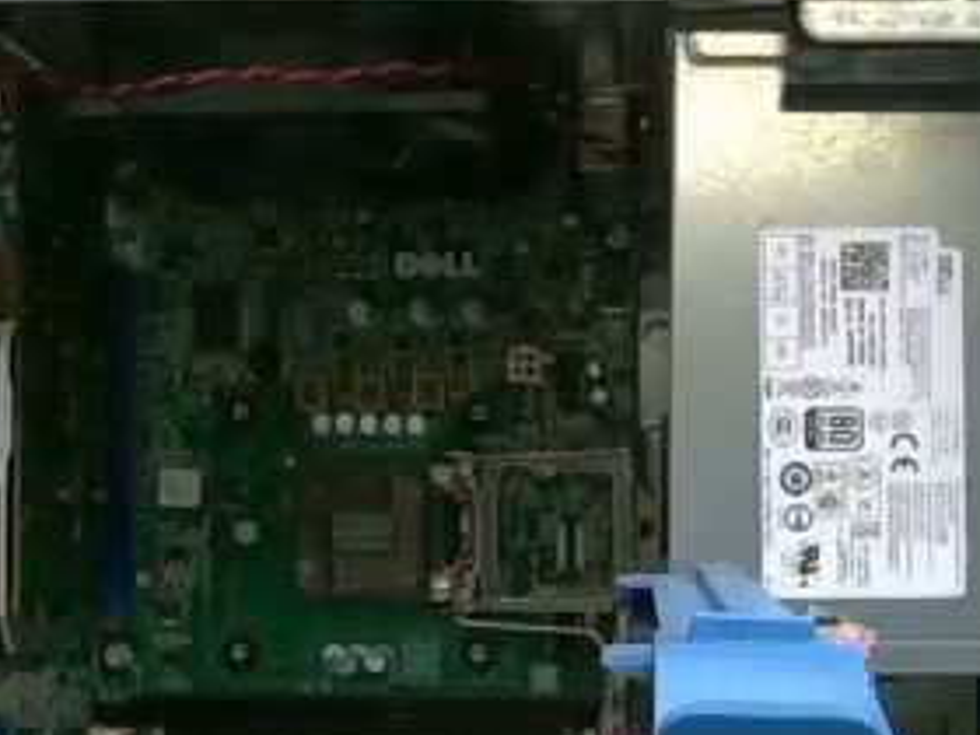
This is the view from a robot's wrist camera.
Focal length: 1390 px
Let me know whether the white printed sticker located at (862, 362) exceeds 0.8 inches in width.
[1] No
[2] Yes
[2]

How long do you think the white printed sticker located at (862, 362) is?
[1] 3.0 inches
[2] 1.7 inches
[1]

